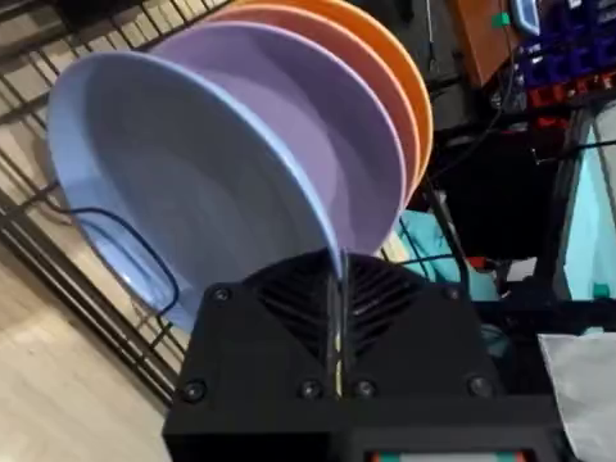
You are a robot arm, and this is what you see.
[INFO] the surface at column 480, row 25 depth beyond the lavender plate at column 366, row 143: 1.137 metres.
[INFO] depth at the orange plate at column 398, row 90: 0.255 metres.
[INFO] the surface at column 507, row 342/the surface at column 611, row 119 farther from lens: The surface at column 611, row 119.
